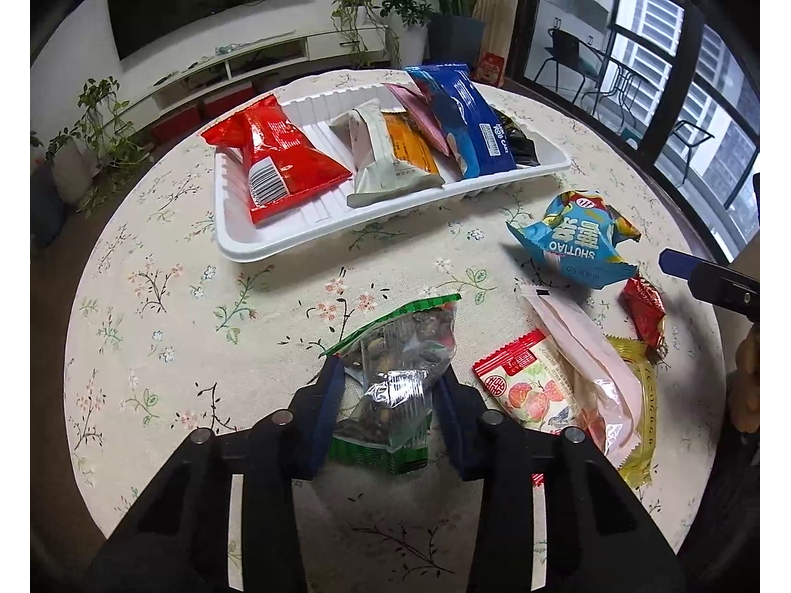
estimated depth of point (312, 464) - 6 cm
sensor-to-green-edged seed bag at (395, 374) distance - 10 cm
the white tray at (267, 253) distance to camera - 12 cm
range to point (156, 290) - 14 cm
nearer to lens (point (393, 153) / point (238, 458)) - Point (238, 458)
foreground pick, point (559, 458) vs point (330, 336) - Point (559, 458)
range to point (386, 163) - 14 cm
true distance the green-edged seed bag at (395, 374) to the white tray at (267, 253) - 8 cm
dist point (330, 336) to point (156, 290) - 13 cm
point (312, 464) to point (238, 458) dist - 2 cm
